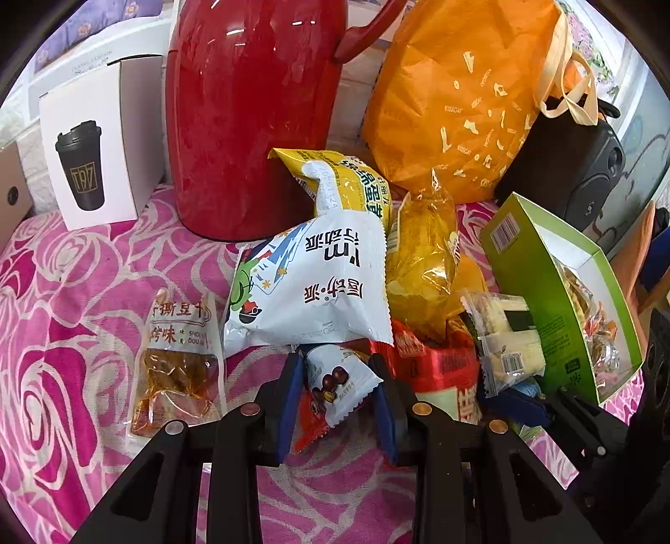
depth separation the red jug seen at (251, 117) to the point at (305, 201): 5.9 cm.
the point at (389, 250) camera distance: 14.2 cm.
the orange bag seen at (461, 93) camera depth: 15.0 cm.
